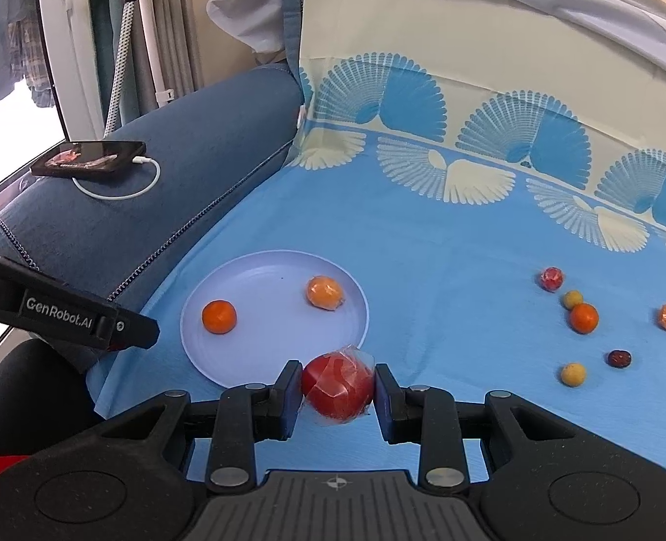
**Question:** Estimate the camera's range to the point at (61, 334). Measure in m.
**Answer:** I'd estimate 0.111 metres.

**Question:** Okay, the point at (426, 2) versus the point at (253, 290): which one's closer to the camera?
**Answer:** Should be the point at (253, 290).

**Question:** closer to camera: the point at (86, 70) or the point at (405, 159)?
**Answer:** The point at (405, 159) is closest.

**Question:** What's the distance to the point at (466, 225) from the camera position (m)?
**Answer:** Depth: 0.527 metres.

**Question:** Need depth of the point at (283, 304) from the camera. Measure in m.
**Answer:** 0.410 metres.

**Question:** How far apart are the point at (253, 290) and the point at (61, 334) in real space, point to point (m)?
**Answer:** It's about 0.313 metres.

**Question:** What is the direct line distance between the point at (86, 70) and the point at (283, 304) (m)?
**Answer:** It's about 0.990 metres.

